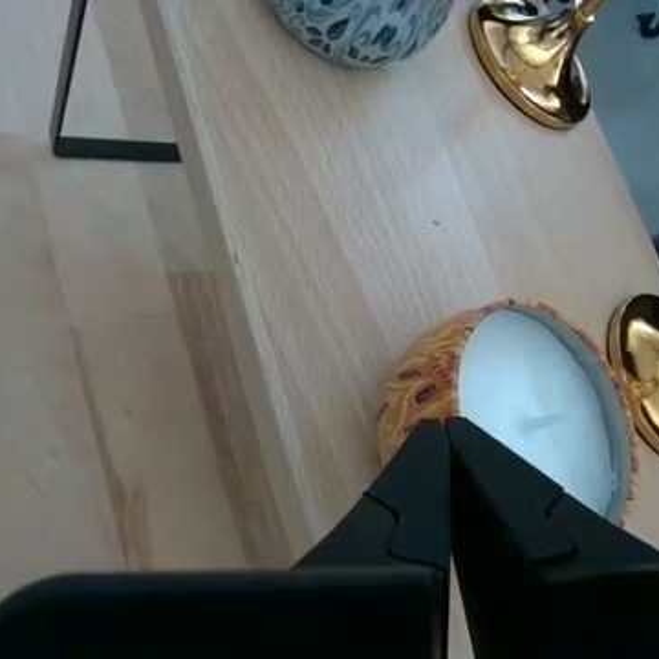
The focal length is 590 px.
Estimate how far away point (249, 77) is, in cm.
16.1
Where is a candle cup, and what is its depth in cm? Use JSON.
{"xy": [506, 367], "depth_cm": 13.5}
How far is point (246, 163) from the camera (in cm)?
15.1
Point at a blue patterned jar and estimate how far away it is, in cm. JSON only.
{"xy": [363, 33], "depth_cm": 16.3}
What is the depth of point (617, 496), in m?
0.14
